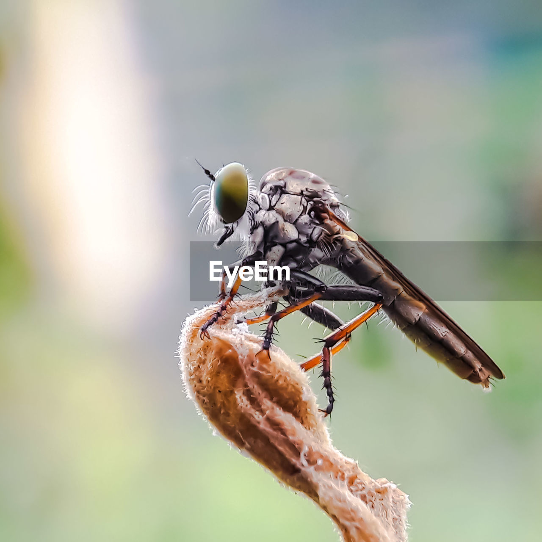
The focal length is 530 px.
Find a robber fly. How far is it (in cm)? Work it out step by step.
Location: (327, 240)
Edges: (203, 168), (489, 383)
Span in the image = √((489 - 203)² + (383 - 168)²) = 358 px
Physical span ≈ 1.5 cm
Depth = focal length · physical span / span in the image = 530 · 1.5 / 358 = 2.2 cm
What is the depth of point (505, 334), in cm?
2.8
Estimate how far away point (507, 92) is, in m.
0.028
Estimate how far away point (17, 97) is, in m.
0.031
